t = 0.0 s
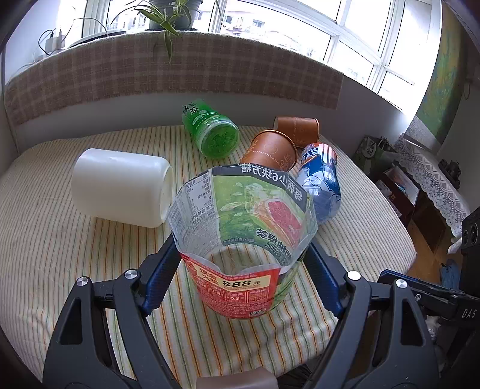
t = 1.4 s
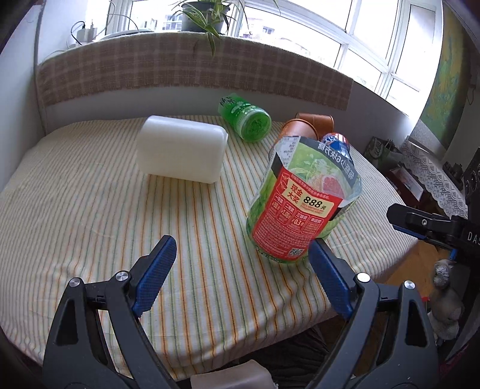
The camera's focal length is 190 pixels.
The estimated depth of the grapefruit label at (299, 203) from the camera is 118 millimeters.
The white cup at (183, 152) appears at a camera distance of 185 millimeters.
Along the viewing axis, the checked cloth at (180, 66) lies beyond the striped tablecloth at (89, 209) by 167 millimeters.
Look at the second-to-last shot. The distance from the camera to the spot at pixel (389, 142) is 749 millimeters.
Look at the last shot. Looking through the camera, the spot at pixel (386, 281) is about 183 millimeters away.
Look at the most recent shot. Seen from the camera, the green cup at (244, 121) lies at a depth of 295 millimeters.
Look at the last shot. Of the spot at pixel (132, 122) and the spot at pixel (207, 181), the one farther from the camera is the spot at pixel (132, 122).
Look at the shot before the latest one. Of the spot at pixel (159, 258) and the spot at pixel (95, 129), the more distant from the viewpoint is the spot at pixel (95, 129).
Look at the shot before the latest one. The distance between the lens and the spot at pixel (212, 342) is 113 millimeters.
